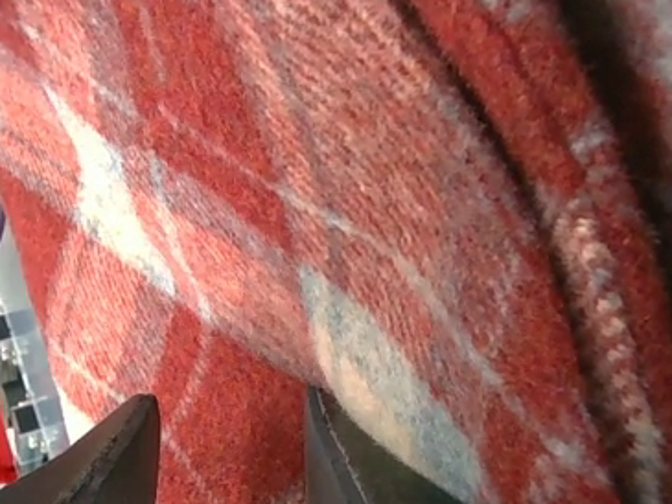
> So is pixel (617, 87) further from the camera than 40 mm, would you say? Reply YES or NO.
YES
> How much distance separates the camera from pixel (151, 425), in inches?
4.9 in
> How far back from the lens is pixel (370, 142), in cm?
10.1 cm
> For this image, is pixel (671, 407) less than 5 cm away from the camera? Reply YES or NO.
NO
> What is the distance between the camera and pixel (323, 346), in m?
0.127 m
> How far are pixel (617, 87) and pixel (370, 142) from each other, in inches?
1.3 in
